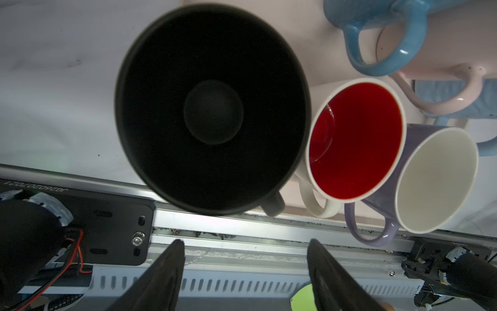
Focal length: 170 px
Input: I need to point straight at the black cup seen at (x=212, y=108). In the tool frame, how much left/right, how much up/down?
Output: left: 1.1 inches; up: 1.9 inches
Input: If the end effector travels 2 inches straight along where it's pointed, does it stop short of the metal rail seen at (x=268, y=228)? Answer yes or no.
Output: yes
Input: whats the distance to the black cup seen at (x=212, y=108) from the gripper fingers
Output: approx. 4.5 inches
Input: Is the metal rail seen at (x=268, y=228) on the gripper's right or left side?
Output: right
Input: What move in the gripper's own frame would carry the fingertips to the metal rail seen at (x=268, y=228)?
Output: right: 1.2 inches; down: 3.9 inches; forward: 3.9 inches
